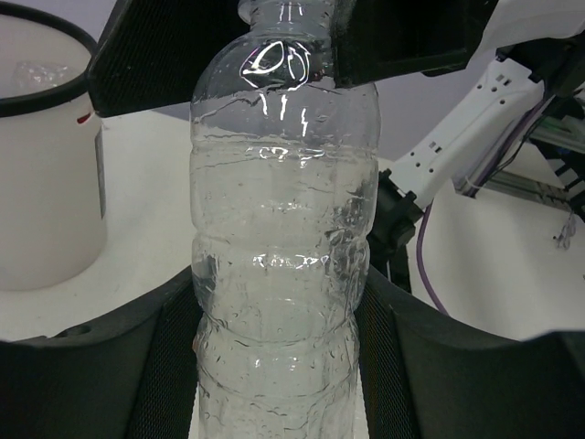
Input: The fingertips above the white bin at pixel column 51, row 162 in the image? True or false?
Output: False.
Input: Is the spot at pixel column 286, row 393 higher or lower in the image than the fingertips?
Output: Lower.
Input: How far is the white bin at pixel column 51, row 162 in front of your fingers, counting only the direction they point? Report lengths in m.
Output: 0.162 m.
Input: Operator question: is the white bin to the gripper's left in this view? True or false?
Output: True.
